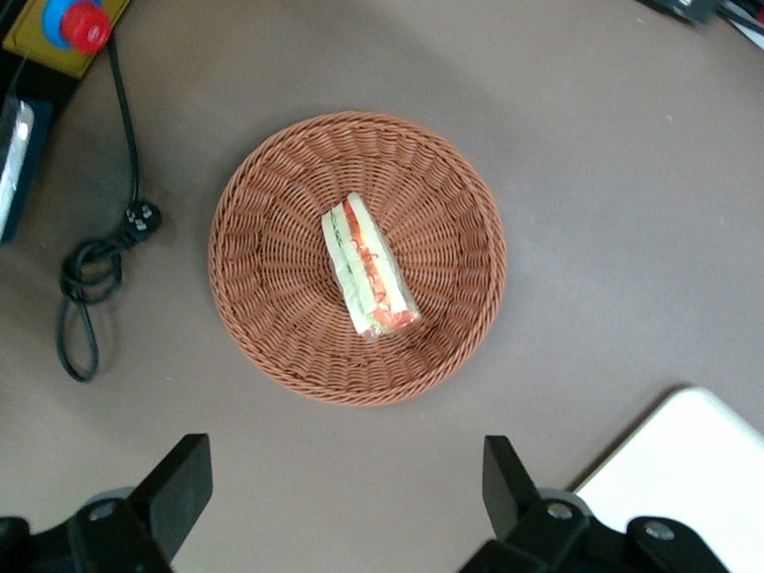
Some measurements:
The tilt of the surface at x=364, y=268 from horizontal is 47 degrees.
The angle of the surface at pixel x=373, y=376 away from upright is 33 degrees.
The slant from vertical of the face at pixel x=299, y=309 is 87 degrees.
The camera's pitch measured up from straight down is 11 degrees.
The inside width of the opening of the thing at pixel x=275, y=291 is 10.7 inches.
